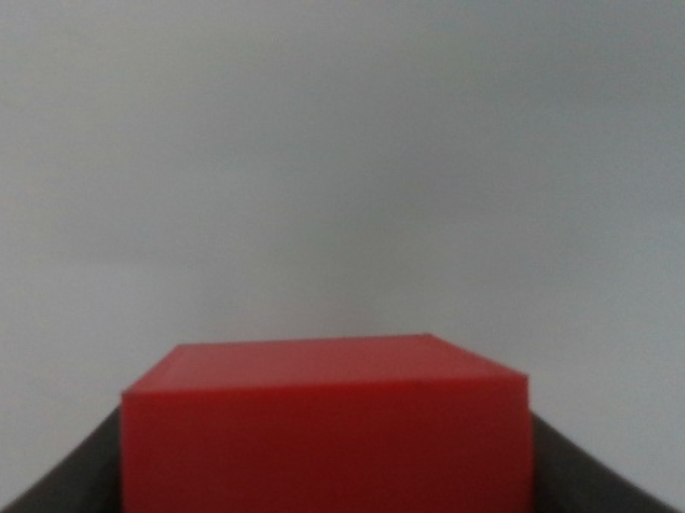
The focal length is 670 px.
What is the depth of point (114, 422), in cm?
10.4
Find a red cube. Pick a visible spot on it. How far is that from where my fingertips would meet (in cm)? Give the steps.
Where the fingertips would meet: at (315, 439), depth ≈ 11.9 cm
Red cube: at (350, 434), depth ≈ 9.2 cm
Forward = object depth - fingertip depth = 9.2 - 11.9 = -2.7 cm
Right of the fingertips ≈ 0.4 cm
Down from the fingertips ≈ -0.8 cm
Total distance = √(forward² + right² + down²) = √((-2.7)² + 0.4² + (-0.8)²) = 2.8 cm
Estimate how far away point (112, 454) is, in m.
0.093
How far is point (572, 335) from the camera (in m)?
0.193
